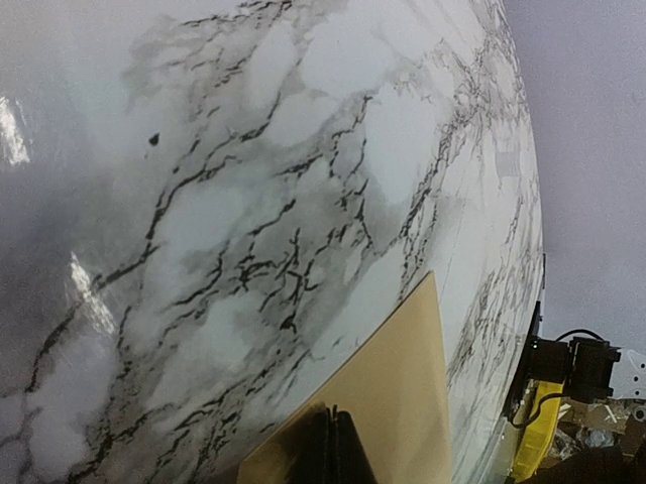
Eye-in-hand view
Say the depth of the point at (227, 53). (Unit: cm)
6.8 cm
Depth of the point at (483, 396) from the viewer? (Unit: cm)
25.2 cm
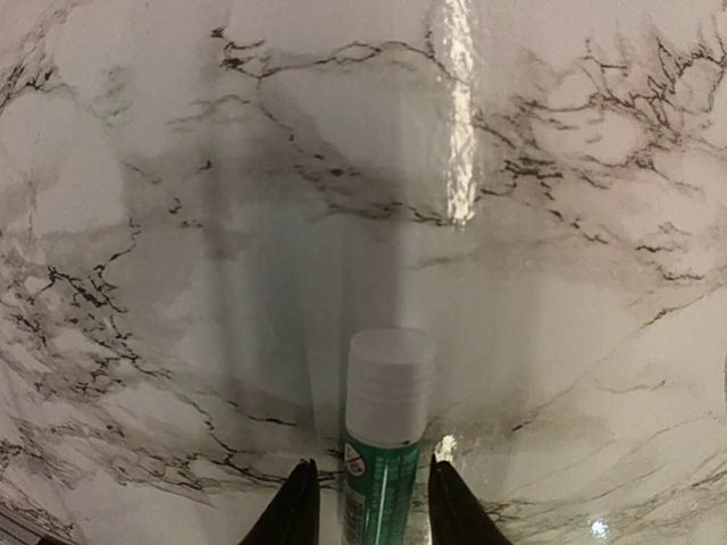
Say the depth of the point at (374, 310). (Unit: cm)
9.3 cm
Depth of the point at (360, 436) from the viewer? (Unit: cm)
8.7 cm
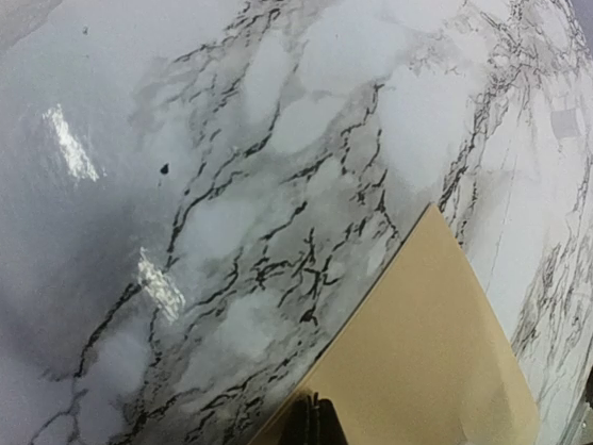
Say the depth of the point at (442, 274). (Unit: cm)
12.7 cm
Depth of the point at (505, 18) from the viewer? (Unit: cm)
17.0 cm
